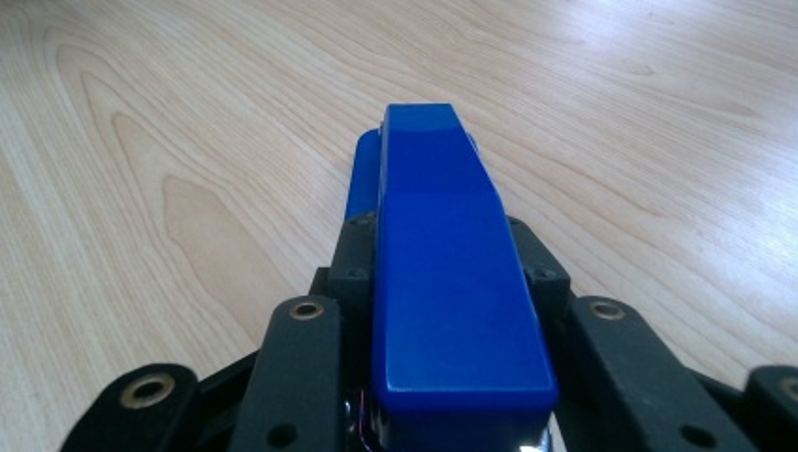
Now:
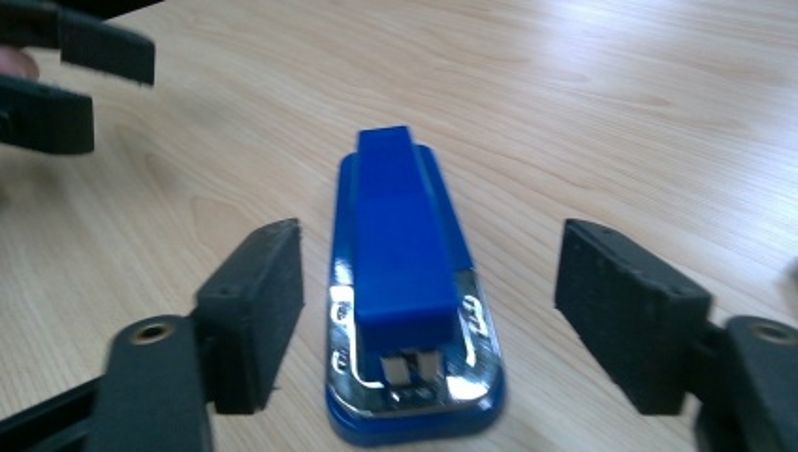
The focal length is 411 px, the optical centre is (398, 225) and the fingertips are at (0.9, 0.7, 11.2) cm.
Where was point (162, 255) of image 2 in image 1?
[118, 250]
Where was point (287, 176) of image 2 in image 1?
[284, 159]
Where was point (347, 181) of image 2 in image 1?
[369, 170]
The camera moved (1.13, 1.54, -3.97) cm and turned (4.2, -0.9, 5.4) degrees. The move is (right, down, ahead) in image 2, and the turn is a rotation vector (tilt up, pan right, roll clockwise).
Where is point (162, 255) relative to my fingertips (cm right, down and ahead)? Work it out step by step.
Same point in image 1: (118, 250)
Lens distortion: small
With the camera's turn undone = (118, 250) rotated by (-4.2, 0.9, -5.4) degrees = (130, 306)
Disparity in y = 306 - 255 = 51 px
Pixels from centre = 306 - 225 = 81 px
Depth = (focal length * move down - pixels from centre * move ahead) / disparity = (411 * 1.54 - 81 * (-3.97)) / 51 = (632.94 - (-321.57)) / 51 = 954.51 / 51 = 18.7 cm
Right of the camera = (x - centre x) * depth / focal length = (162 - 398) * 18.7 / 411 = -10.7 cm
Down from the camera = (y - centre y) * depth / focal length = (255 - 225) * 18.7 / 411 = 1.4 cm
Offset = (right, down, depth) - fingertips = (-10.7, 1.4, 18.7) - (0.9, 0.7, 11.2) = (-11.6, 0.7, 7.5) cm
Is that point where the fingertips would close? no
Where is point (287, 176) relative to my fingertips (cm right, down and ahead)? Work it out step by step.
Same point in image 1: (284, 159)
Lens distortion: small
With the camera's turn undone = (284, 159) rotated by (-4.2, 0.9, -5.4) degrees = (288, 200)
Disparity in y = 200 - 176 = 24 px
Pixels from centre = 200 - 225 = -25 px
Depth = (focal length * move down - pixels from centre * move ahead) / disparity = (411 * 1.54 - (-25) * (-3.97)) / 24 = (632.94 - 99.25) / 24 = 533.69 / 24 = 22.2 cm
Right of the camera = (x - centre x) * depth / focal length = (287 - 398) * 22.2 / 411 = -6.0 cm
Down from the camera = (y - centre y) * depth / focal length = (176 - 225) * 22.2 / 411 = -2.6 cm
Offset = (right, down, depth) - fingertips = (-6.0, -2.6, 22.2) - (0.9, 0.7, 11.2) = (-6.9, -3.3, 11.0) cm
Is that point where the fingertips would close? no
